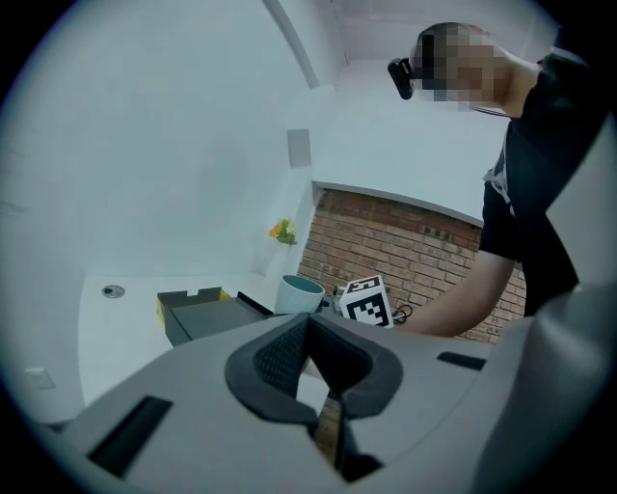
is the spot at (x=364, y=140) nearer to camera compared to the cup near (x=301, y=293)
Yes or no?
No
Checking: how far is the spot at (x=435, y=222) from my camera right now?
70.8 cm
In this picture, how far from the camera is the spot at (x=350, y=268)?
86.6 cm
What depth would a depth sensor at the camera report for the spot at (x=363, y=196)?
88.2 cm
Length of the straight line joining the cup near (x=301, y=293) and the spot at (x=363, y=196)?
86.2 cm
